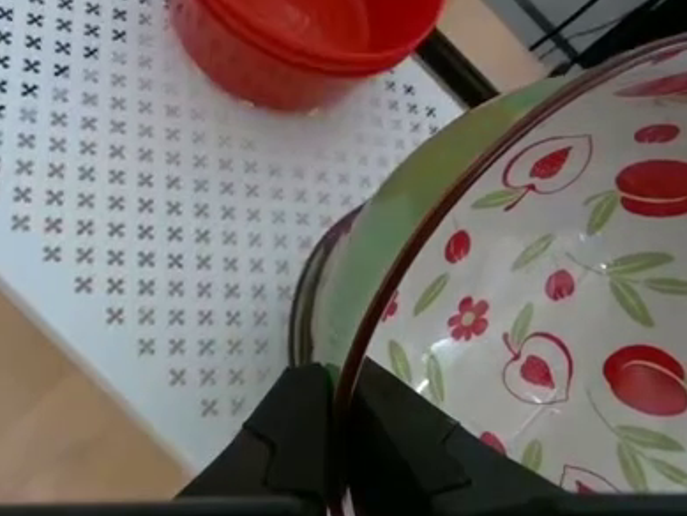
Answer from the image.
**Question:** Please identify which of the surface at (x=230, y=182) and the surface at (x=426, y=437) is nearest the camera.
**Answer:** The surface at (x=426, y=437).

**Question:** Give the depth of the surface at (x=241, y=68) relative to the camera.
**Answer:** 8.9 in.

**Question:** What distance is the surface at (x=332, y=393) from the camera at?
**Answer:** 3.6 in.

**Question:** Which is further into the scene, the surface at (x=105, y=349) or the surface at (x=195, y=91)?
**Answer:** The surface at (x=195, y=91).

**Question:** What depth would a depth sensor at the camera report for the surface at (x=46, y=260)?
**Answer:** 7.6 in.

